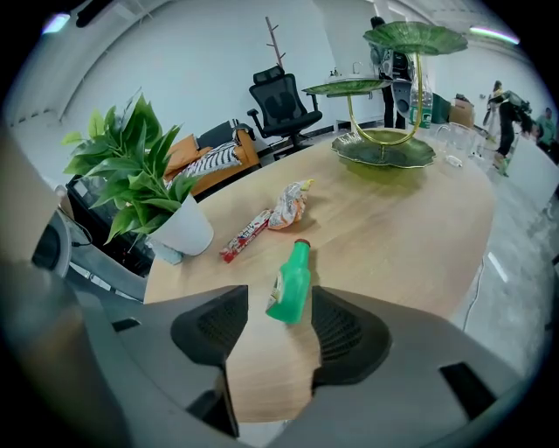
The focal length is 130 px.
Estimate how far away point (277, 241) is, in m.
0.20
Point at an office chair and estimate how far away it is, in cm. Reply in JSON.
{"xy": [284, 105], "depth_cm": 115.6}
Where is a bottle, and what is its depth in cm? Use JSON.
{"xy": [291, 282], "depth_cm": 12.2}
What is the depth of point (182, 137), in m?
1.35
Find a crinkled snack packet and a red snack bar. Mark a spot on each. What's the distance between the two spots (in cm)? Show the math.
Crinkled snack packet: pixel (288, 203), depth ≈ 19.3 cm
Red snack bar: pixel (247, 235), depth ≈ 21.4 cm
Offset across the image ≈ 8.3 cm
Depth offset = 21.4 - 19.3 = 2.1 cm
Total distance = √(offset across the image² + depth offset²) = √(8.3² + 2.1²) = 8.6 cm
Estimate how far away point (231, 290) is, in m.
0.08
